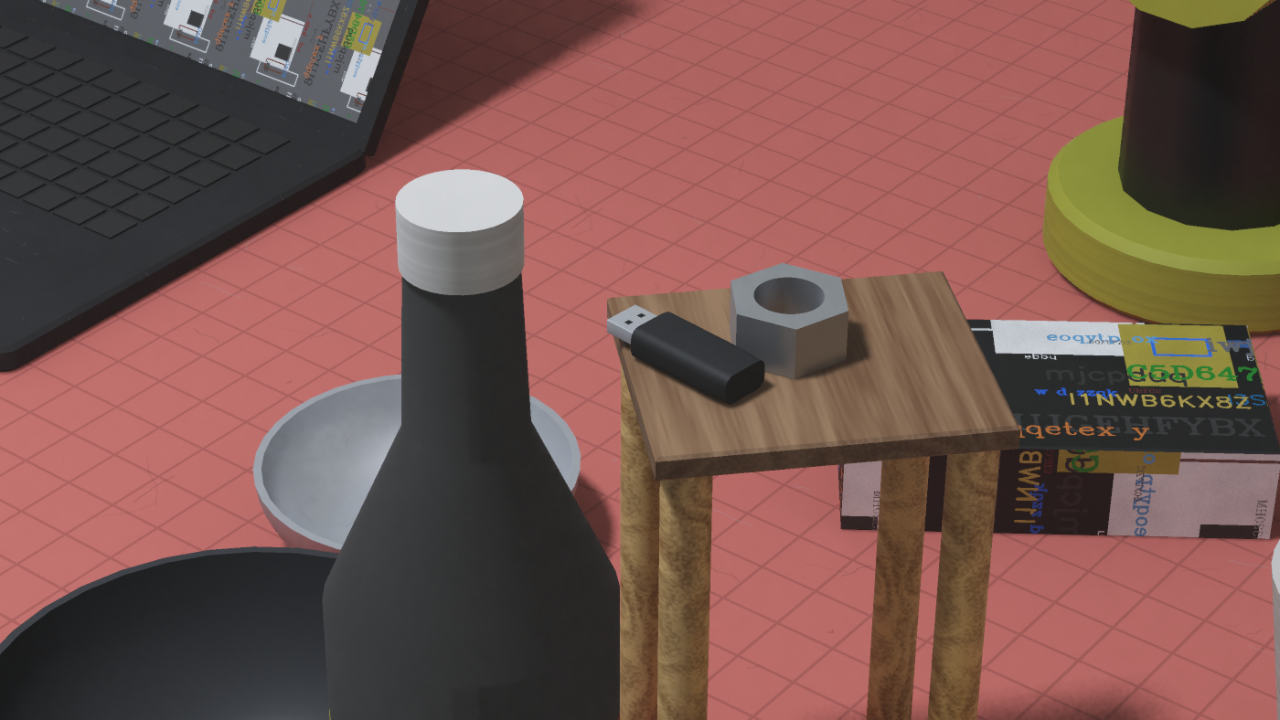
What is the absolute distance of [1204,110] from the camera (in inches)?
46.68

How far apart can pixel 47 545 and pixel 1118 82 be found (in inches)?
23.02

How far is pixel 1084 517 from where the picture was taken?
1.08 meters

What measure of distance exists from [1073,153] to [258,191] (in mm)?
355

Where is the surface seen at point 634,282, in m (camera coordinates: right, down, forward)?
(-0.003, -0.033, 1.241)

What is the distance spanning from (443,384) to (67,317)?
0.53 m

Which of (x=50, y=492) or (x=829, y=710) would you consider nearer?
(x=829, y=710)

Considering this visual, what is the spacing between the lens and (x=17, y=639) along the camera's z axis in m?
0.93

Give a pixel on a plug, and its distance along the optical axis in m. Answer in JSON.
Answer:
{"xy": [688, 354], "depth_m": 0.829}

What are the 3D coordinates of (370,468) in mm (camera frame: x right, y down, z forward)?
(-102, 41, 1107)

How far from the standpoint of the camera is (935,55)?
142.4 cm

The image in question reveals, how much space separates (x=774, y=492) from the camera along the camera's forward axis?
3.646 feet

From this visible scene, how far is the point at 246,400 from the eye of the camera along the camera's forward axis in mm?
1163

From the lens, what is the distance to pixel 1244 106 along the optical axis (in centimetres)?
118.0

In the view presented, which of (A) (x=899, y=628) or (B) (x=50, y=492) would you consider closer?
(A) (x=899, y=628)

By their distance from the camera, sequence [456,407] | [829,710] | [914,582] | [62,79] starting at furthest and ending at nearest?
1. [62,79]
2. [829,710]
3. [914,582]
4. [456,407]

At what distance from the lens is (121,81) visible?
1366 millimetres

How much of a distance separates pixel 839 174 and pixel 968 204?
62 millimetres
